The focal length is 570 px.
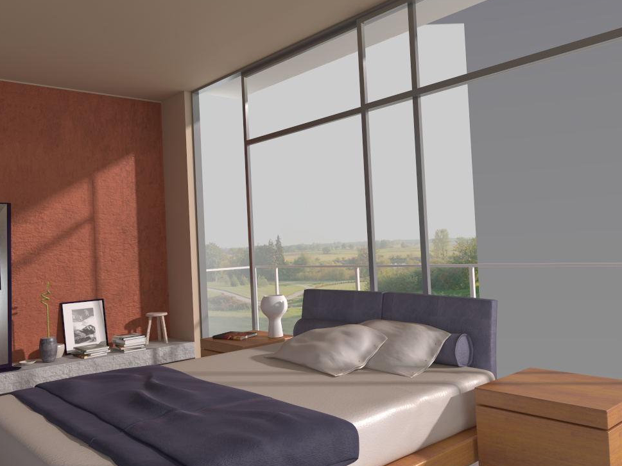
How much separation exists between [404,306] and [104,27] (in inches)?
129

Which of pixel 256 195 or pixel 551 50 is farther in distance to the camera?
pixel 256 195

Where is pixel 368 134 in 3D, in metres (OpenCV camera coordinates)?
(0.47, -0.79, 4.58)

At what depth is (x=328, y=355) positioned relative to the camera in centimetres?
335

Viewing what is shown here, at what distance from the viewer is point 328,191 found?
23569 millimetres

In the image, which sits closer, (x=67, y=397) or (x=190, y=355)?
(x=67, y=397)

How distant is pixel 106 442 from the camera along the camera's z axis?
2.17 metres

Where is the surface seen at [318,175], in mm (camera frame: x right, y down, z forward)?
(295, -2368, 23567)

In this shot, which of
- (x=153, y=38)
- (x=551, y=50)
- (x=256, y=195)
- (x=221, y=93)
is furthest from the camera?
(x=256, y=195)

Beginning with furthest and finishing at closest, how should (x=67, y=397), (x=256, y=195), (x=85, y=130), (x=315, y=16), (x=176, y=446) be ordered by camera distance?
(x=256, y=195), (x=85, y=130), (x=315, y=16), (x=67, y=397), (x=176, y=446)

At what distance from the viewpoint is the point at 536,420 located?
257 cm

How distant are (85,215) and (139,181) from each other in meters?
0.76

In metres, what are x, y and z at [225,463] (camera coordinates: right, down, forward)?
(-0.29, 0.79, 1.96)

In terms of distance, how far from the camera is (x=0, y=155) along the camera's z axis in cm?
579

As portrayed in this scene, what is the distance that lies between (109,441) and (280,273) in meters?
21.3

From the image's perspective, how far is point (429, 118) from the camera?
936 inches

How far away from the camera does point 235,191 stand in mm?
23456

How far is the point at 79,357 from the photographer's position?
582 centimetres

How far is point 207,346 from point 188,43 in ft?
8.75

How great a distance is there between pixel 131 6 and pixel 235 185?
19.3 m

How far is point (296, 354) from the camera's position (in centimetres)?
352

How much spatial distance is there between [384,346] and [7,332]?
12.5 ft

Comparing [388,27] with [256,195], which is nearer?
[388,27]
